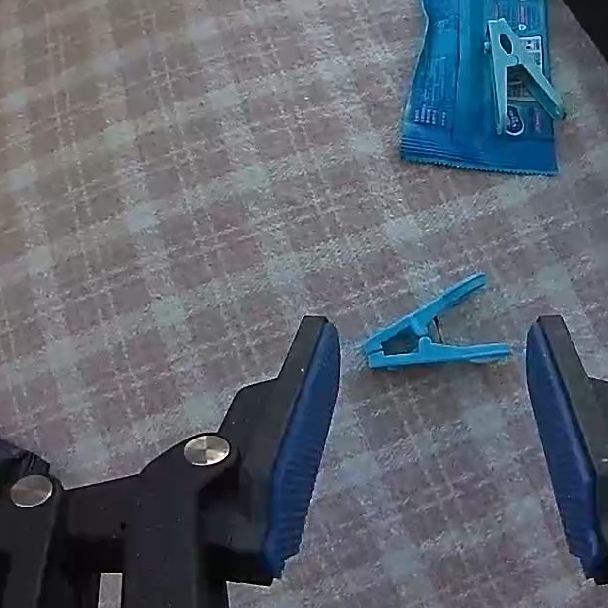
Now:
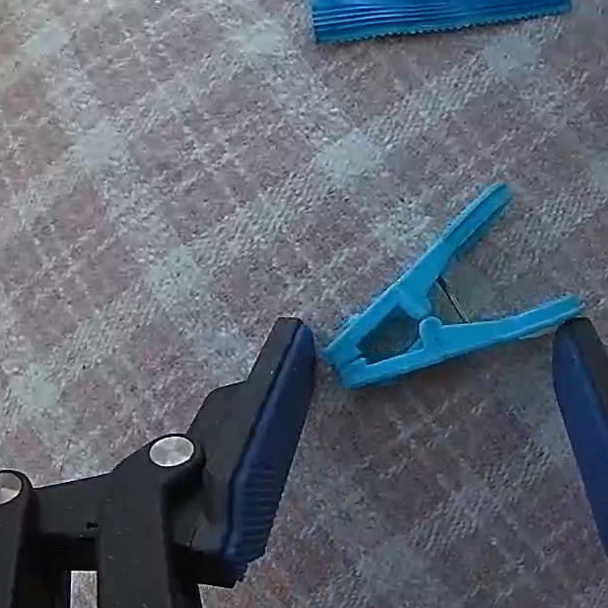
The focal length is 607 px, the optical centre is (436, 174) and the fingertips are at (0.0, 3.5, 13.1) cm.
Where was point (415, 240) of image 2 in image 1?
[428, 286]
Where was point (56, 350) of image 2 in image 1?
[192, 291]
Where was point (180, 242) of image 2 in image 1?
[292, 250]
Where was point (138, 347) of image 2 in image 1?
[248, 303]
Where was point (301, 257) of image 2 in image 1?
[360, 278]
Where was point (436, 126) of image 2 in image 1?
[456, 225]
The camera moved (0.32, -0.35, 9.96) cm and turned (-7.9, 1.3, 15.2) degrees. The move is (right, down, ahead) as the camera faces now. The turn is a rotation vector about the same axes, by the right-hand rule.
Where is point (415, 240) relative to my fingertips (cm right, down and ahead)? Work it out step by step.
Same point in image 1: (428, 286)
Lens distortion: small
With the camera's turn undone = (428, 286) rotated by (7.9, -1.3, -15.2) degrees = (433, 202)
Shift in y = 202 - 240 = -38 px
Pixels from centre = 202 - 174 = 28 px
Depth = (focal length * move down - pixels from centre * move ahead) / shift = (607 * (-0.35) - 28 * 9.96) / (-38) = (-212.45 - 278.88) / (-38) = -491.33 / (-38) = 12.9 cm
Right of the camera = (x - centre x) * depth / focal length = (415 - 436) * 12.9 / 607 = -0.4 cm
Down from the camera = (y - centre y) * depth / focal length = (240 - 174) * 12.9 / 607 = 1.4 cm
Offset = (right, down, depth) - fingertips = (-0.4, 1.4, 12.9) - (0.0, 3.5, 13.1) = (-0.4, -2.1, -0.2) cm
Between the fingers? no
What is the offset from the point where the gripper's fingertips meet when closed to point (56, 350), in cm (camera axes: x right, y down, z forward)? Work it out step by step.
Same point in image 1: (192, 291)
Lens distortion: too large to triangulate
Depth ≈ 12.0 cm
Right of the camera ≈ -9.1 cm
Down from the camera ≈ 4.2 cm
Offset = (right, down, depth) - fingertips = (-9.1, 4.2, 12.0) - (0.0, 3.5, 13.1) = (-9.1, 0.7, -1.1) cm
Between the fingers? no
